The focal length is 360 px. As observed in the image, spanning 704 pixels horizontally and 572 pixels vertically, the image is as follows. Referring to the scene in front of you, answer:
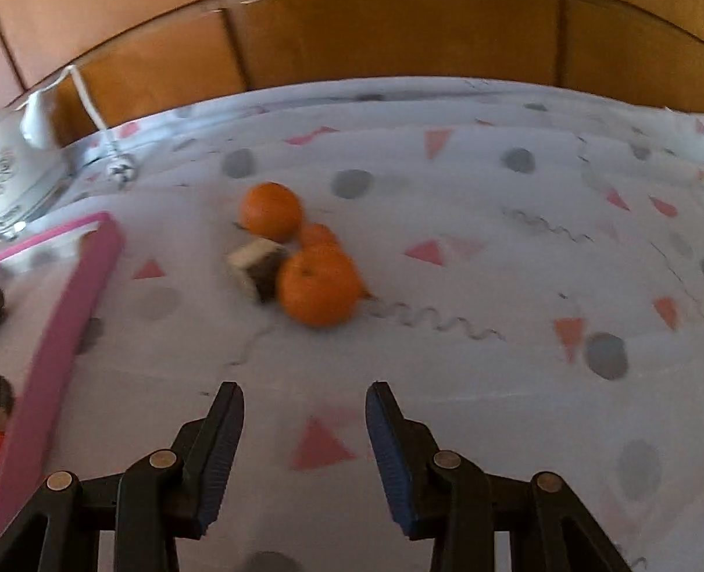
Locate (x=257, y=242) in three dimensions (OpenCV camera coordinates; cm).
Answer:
(-5.0, -2.3, 18.3)

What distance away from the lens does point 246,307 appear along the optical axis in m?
0.188

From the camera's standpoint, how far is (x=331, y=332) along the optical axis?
6.84 inches

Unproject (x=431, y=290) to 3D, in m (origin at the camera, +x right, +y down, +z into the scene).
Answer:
(0.042, 0.002, 0.186)

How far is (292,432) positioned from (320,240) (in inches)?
4.09

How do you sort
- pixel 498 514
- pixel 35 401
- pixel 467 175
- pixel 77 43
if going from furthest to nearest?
pixel 77 43 → pixel 467 175 → pixel 35 401 → pixel 498 514

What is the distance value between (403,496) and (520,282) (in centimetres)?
14.8

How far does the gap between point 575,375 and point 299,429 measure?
0.130 meters

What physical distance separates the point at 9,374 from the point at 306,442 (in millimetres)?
220

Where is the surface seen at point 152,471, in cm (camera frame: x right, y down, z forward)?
(-4.3, 4.1, 6.2)

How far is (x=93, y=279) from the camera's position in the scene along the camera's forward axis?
196mm

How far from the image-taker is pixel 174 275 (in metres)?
0.209

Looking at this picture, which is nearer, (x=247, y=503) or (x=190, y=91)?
(x=247, y=503)

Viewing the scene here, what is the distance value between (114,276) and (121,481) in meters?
0.203

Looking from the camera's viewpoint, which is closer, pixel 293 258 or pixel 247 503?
pixel 247 503

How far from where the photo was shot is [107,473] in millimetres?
122

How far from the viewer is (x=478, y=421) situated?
0.137 metres

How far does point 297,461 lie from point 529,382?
0.351 feet

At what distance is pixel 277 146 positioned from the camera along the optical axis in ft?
0.878

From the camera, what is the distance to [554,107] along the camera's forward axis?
31.5cm

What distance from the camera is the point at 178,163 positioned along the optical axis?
12.71 inches

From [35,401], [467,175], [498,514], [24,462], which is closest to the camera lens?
[498,514]

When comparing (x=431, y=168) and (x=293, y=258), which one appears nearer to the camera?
(x=293, y=258)
